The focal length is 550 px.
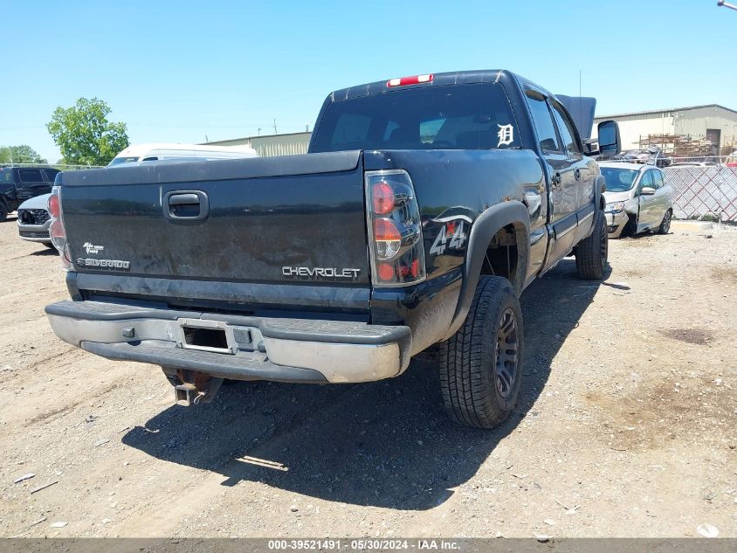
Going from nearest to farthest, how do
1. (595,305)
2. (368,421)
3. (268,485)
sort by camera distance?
(268,485)
(368,421)
(595,305)

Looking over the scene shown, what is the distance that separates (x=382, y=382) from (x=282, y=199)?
199cm

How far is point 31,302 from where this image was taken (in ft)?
23.3

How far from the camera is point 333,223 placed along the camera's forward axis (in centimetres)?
237

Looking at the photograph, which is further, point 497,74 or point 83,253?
point 497,74

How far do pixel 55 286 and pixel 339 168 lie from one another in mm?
7255

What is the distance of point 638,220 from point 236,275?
10596mm

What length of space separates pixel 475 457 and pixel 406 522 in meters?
0.68

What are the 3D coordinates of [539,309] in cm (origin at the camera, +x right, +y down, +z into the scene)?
(181, 35, 581)

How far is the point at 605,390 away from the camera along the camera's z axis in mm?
3788

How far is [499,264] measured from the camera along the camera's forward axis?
3.73 m

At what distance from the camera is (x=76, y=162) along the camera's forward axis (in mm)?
48917

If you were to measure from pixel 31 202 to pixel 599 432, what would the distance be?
38.2ft

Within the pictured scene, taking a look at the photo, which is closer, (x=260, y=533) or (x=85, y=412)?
(x=260, y=533)

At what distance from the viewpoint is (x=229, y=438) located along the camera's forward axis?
341cm

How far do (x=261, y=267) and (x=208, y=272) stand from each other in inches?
12.9

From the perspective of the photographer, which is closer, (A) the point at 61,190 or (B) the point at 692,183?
(A) the point at 61,190

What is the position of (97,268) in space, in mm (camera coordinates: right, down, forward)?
(-1537, -45, 3097)

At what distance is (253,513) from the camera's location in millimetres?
2650

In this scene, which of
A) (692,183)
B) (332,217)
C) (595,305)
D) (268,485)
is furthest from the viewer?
(692,183)

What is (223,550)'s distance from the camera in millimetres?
2394

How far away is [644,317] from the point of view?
17.9ft

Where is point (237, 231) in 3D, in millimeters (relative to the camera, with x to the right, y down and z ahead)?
(-620, -216, 2595)
